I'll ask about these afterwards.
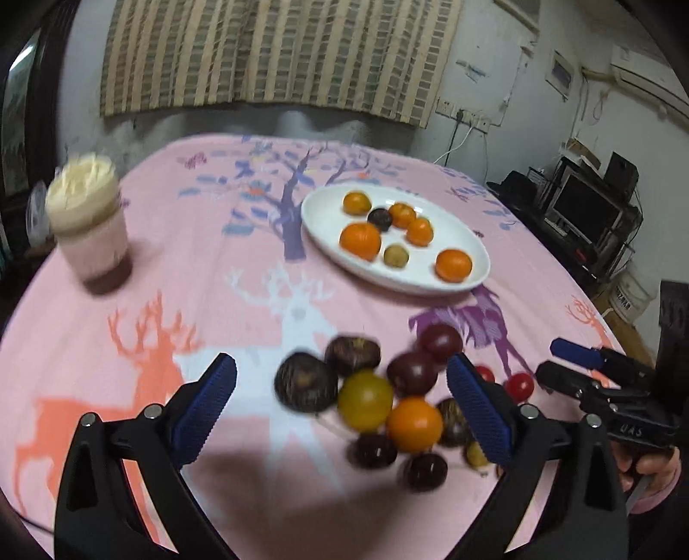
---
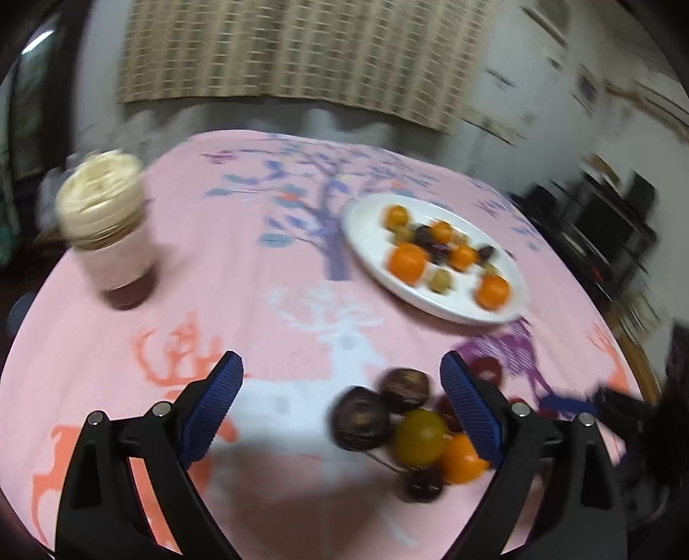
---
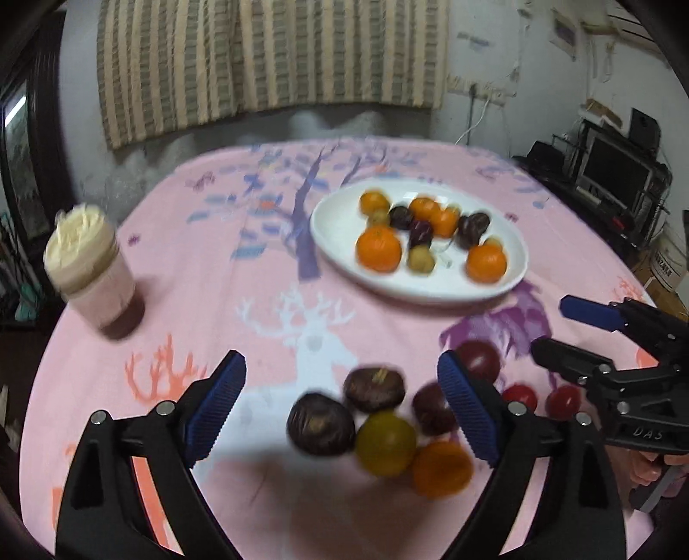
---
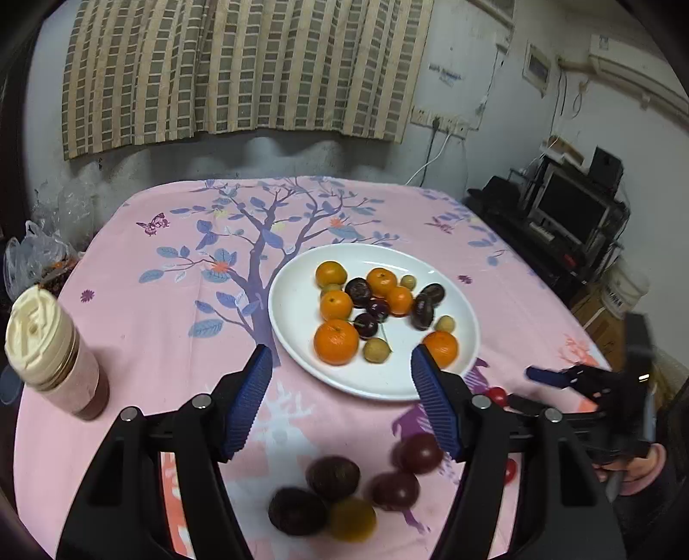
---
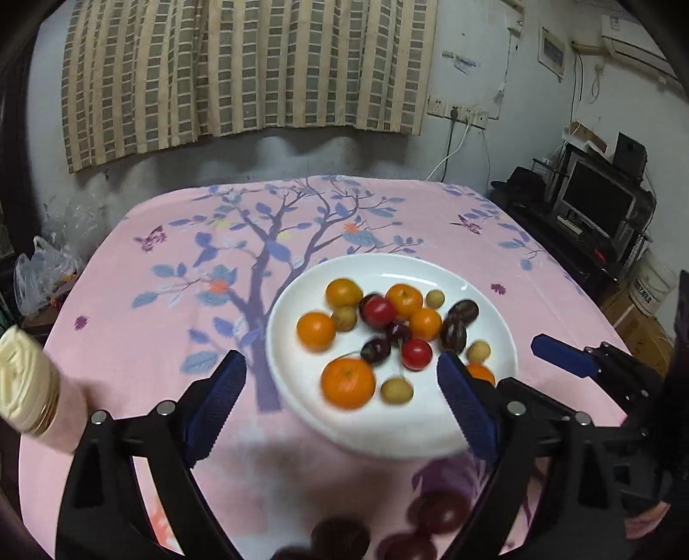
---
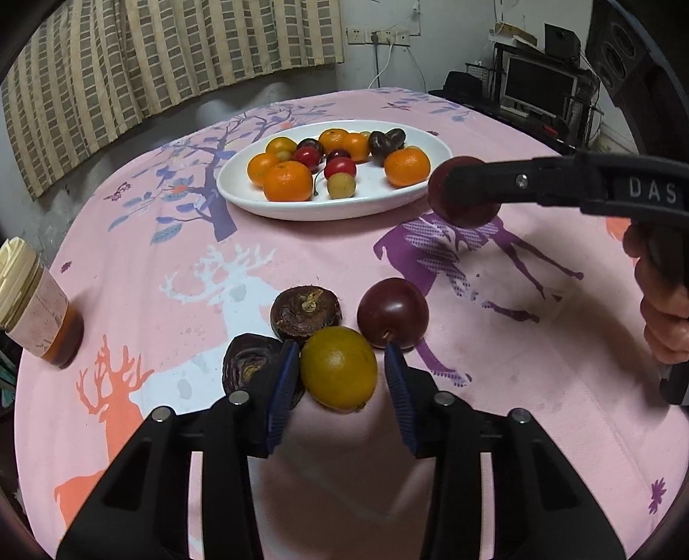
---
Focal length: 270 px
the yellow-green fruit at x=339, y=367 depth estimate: 108 millimeters
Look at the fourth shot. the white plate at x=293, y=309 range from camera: 307 millimeters
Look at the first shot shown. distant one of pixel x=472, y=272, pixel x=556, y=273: Pixel x=556, y=273
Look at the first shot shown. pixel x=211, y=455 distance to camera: 126 millimeters
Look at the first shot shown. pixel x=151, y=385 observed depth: 145 millimeters
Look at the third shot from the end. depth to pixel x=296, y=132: 905 millimeters
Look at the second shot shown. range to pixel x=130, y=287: 171 millimeters
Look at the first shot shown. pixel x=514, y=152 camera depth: 1132 millimeters
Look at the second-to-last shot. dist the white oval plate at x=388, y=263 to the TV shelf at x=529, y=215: 1044 millimeters
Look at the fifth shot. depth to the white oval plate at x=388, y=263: 340 millimeters
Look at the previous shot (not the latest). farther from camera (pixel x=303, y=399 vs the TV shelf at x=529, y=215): The TV shelf at x=529, y=215
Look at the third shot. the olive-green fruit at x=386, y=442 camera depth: 123 millimeters
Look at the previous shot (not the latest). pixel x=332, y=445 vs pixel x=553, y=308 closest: Pixel x=332, y=445
